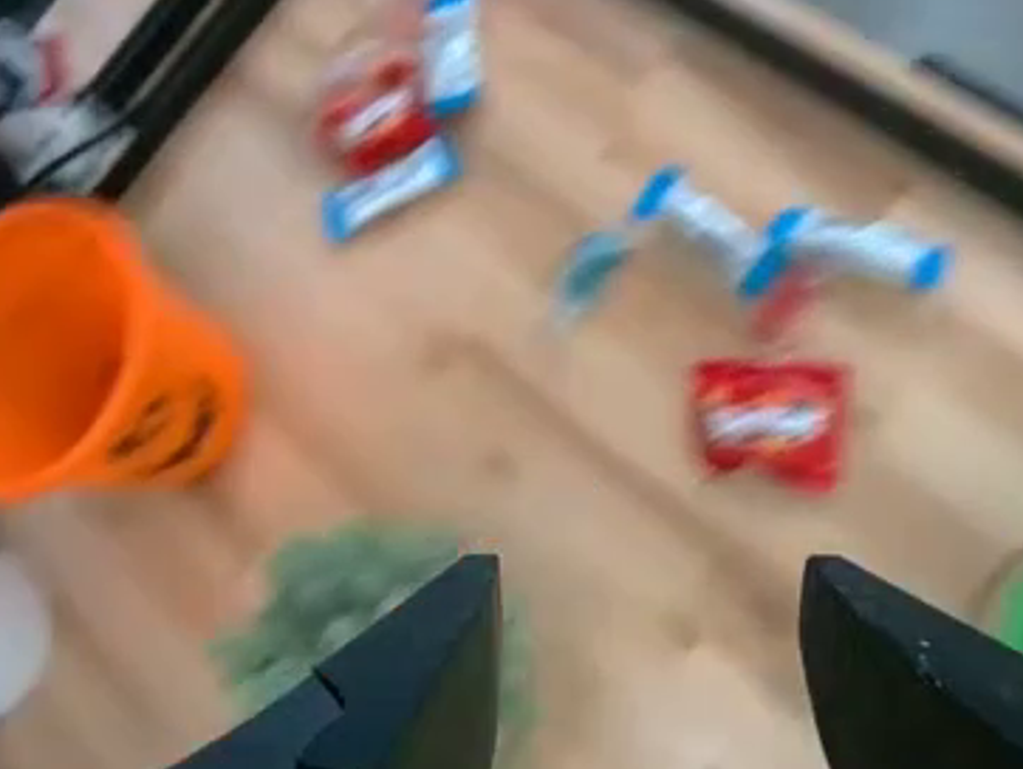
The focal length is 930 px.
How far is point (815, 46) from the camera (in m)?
0.52
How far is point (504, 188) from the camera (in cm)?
57.5
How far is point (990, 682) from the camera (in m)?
0.07
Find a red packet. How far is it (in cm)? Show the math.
Location: (767, 402)
Opposite edges: (697, 422), (844, 427)
Size in pixels = sqrt((844 - 697)^2 + (427 - 422)^2) = 147 px
True size: about 7.6 cm
Depth = focal length * true size / size in pixels = 930 * 7.6 / 147 = 48.1 cm
